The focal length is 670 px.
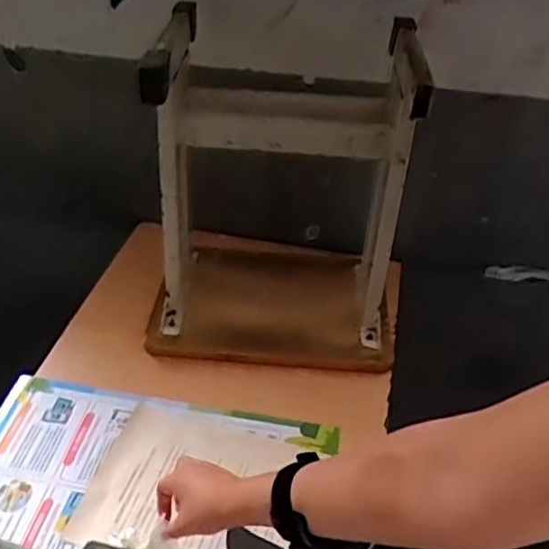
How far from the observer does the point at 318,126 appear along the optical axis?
2.510ft

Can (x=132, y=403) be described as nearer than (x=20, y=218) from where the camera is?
Yes

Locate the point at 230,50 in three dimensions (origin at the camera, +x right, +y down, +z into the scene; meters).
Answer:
(-0.068, -0.345, 1.028)

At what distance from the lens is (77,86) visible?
1017mm

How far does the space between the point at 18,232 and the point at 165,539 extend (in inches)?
33.11

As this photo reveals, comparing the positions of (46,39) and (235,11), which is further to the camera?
(46,39)

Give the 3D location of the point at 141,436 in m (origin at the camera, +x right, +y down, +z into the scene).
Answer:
(-0.160, 0.194, 0.791)

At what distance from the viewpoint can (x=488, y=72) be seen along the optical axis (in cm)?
88.5

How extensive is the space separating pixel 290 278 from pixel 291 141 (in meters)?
0.267

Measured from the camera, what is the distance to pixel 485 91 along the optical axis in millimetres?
944

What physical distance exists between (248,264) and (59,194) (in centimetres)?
42.7

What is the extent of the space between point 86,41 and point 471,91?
1.919 ft

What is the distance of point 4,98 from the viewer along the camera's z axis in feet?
3.598

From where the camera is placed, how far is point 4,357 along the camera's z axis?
1.488 metres

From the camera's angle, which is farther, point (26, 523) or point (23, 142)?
point (23, 142)

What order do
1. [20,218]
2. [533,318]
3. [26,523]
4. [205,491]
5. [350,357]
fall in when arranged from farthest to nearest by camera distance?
[20,218]
[533,318]
[350,357]
[26,523]
[205,491]

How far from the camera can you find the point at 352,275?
1.025 meters

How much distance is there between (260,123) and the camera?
767 millimetres

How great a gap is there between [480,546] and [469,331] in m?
0.789

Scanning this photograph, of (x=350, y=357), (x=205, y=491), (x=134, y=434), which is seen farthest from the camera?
(x=350, y=357)

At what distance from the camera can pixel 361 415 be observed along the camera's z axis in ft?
2.808

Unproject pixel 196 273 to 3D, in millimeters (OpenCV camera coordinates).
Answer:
(-110, -1, 937)

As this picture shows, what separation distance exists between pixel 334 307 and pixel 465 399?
0.362m
